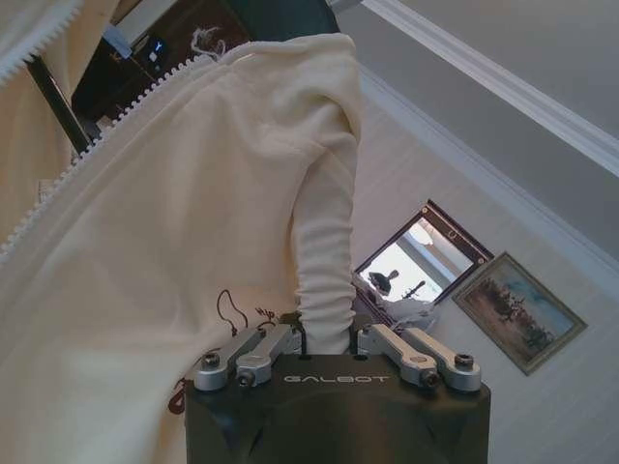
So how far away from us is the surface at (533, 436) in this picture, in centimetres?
283.6 cm
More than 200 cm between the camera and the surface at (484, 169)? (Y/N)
Y
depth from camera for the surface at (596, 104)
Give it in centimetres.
217.2 cm
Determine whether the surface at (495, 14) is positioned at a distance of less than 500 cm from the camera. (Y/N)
Y
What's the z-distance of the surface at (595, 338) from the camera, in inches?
113.5 in
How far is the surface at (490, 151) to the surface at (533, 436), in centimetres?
227.8 cm
